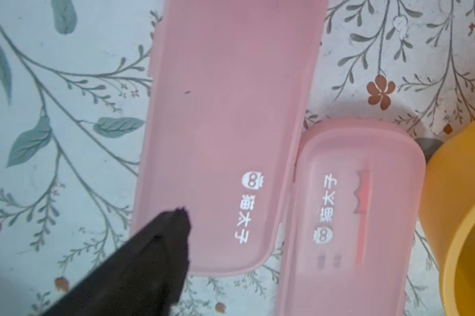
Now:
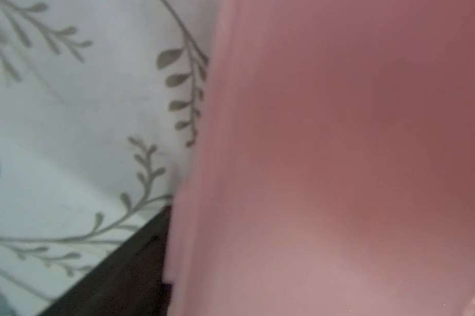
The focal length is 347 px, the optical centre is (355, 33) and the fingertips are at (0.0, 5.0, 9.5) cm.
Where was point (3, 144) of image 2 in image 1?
[82, 10]
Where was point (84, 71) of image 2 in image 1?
out of view
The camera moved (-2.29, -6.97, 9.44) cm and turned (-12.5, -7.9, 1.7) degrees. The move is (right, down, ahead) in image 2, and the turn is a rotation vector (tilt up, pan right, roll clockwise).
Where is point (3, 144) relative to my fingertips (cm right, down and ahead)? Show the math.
In image 1: (82, 10)
Lens distortion: small
With the camera's turn undone = (82, 10) rotated by (12.5, 7.9, -1.7) degrees = (143, -56)
Disparity in y = -56 - 144 = -200 px
Pixels from centre = -56 - 33 = -89 px
Depth = (focal length * move down - pixels from centre * move ahead) / disparity = (347 * (-6.97) - (-89) * 9.44) / (-200) = (-2418.59 - (-840.16)) / (-200) = -1578.43 / (-200) = 7.9 cm
Right of the camera = (x - centre x) * depth / focal length = (3 - 355) * 7.9 / 347 = -8.0 cm
Down from the camera = (y - centre y) * depth / focal length = (144 - 33) * 7.9 / 347 = 2.5 cm
From the fingertips = (right, down, depth) - fingertips = (-8.0, 2.5, 7.9) - (0.0, 5.0, 9.5) = (-8.0, -2.5, -1.6) cm
Between the fingers? no
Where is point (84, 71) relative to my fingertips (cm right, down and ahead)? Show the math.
In image 1: out of view, so can't triangulate
Estimated depth: about 7.7 cm
Right of the camera = (x - centre x) * depth / focal length = (84 - 355) * 7.7 / 347 = -6.0 cm
Down from the camera = (y - centre y) * depth / focal length = (71 - 33) * 7.7 / 347 = 0.8 cm
From the fingertips = (right, down, depth) - fingertips = (-6.0, 0.8, 7.7) - (0.0, 5.0, 9.5) = (-6.0, -4.2, -1.8) cm
Between the fingers? no
